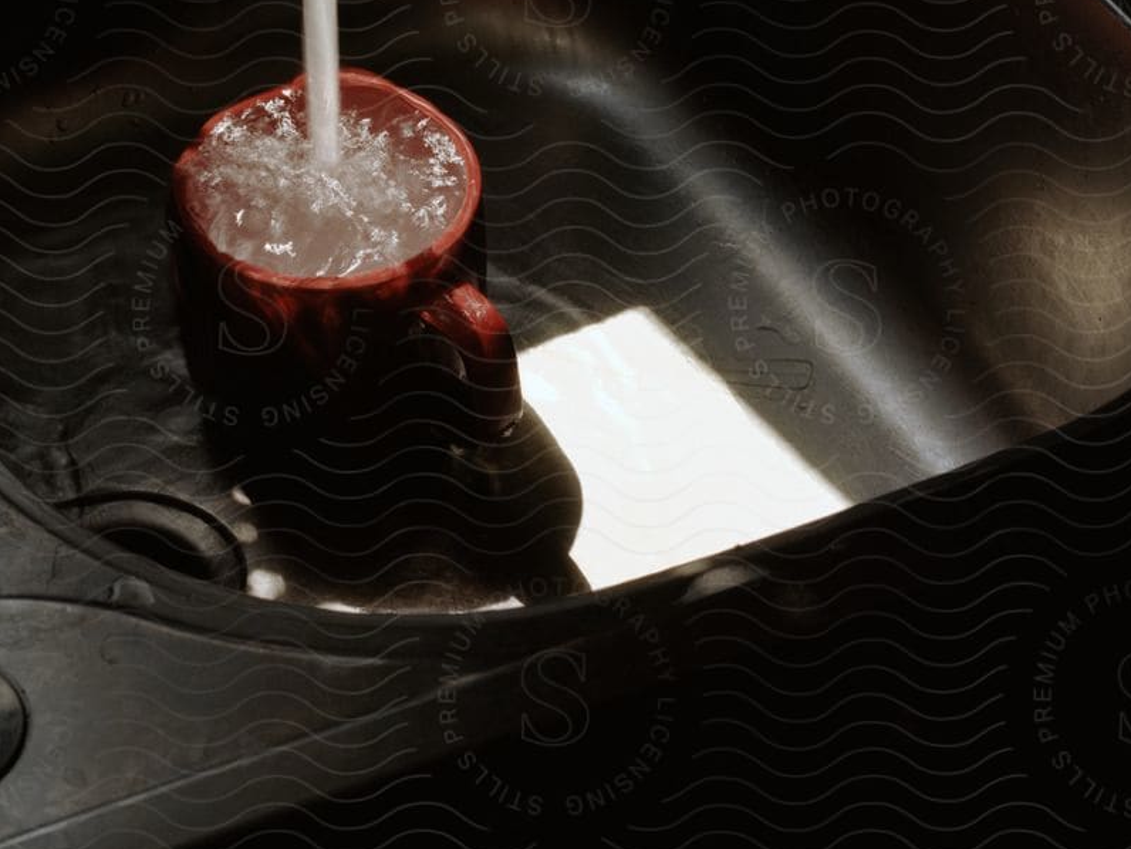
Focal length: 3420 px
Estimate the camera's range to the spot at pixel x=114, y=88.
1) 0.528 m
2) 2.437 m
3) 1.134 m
3
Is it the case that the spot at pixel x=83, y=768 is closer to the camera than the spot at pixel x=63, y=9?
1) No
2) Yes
2
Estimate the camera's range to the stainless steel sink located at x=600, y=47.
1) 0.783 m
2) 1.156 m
2
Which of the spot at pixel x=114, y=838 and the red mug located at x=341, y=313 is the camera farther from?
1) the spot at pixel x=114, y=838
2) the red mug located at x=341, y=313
2
